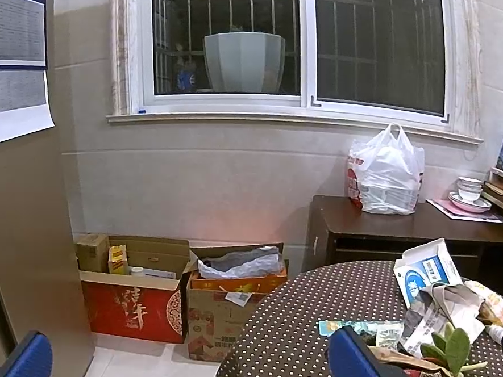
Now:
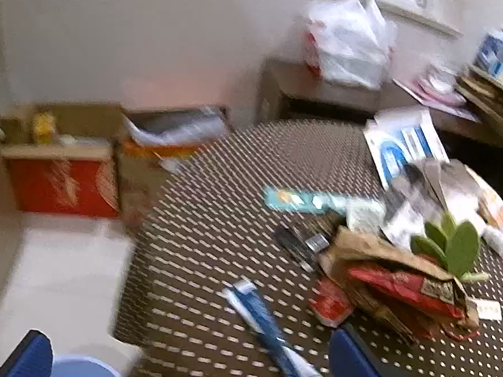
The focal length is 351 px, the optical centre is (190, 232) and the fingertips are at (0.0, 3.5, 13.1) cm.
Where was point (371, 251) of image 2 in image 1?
[389, 358]
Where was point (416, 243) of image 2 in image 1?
[424, 349]
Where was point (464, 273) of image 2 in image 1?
[461, 366]
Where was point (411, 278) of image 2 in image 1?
[412, 372]
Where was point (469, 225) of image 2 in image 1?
[461, 330]
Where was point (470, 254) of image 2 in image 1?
[464, 352]
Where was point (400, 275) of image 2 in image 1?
[406, 371]
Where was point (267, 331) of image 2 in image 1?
out of view
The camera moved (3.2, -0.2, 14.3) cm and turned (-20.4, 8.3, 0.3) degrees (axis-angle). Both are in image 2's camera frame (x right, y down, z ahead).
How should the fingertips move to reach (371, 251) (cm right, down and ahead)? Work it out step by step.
In image 1: (389, 358)
Lens distortion: too large to triangulate
Estimated depth ≈ 21.1 cm
Right of the camera ≈ 12.0 cm
Down from the camera ≈ 1.2 cm
Offset = (right, down, depth) - fingertips = (12.0, 1.2, 21.1) - (0.0, 3.5, 13.1) = (12.0, -2.3, 8.0) cm
Would closing now pinch that exact spot? no
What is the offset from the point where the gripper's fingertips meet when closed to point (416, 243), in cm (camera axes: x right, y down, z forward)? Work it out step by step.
In image 1: (424, 349)
Lens distortion: too large to triangulate
Estimated depth ≈ 26.2 cm
Right of the camera ≈ 19.8 cm
Down from the camera ≈ 1.0 cm
Offset = (right, down, depth) - fingertips = (19.8, 1.0, 26.2) - (0.0, 3.5, 13.1) = (19.8, -2.5, 13.1) cm
Would closing now pinch that exact spot? no
